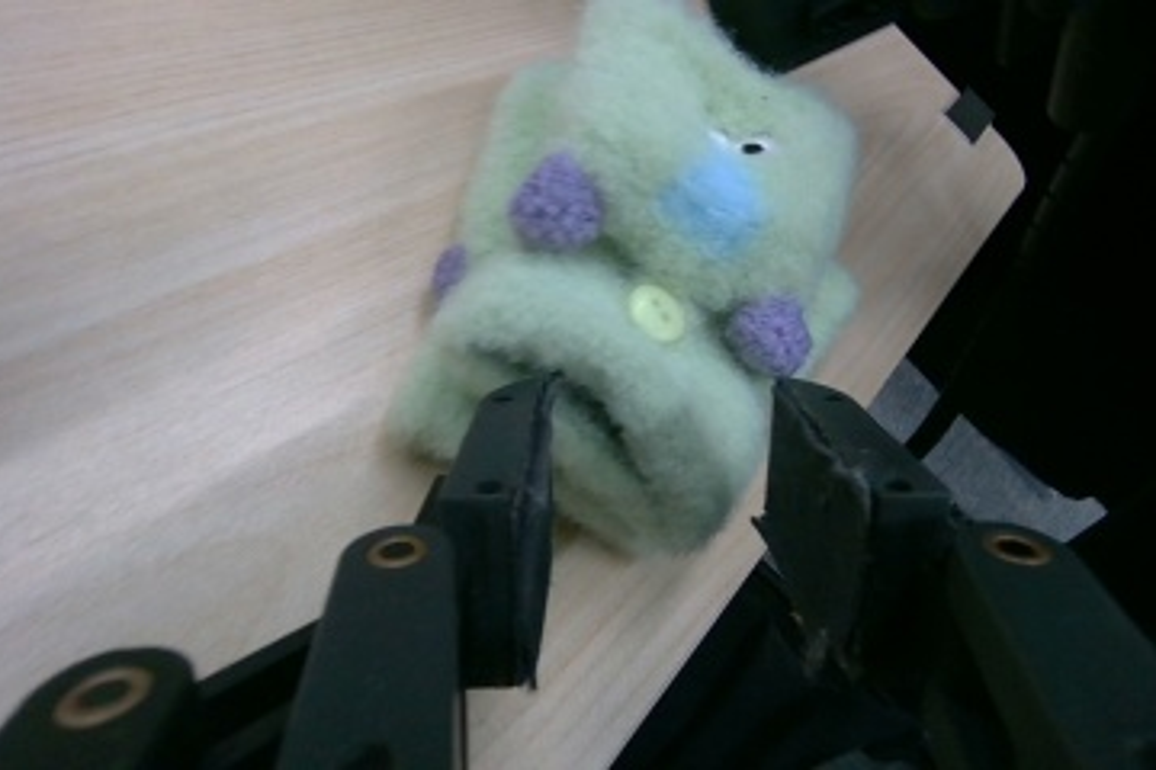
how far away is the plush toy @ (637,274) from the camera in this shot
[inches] 4.9
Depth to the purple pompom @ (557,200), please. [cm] 11.9
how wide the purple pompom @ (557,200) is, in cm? 1.6
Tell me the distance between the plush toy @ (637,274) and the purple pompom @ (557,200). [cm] 1.9
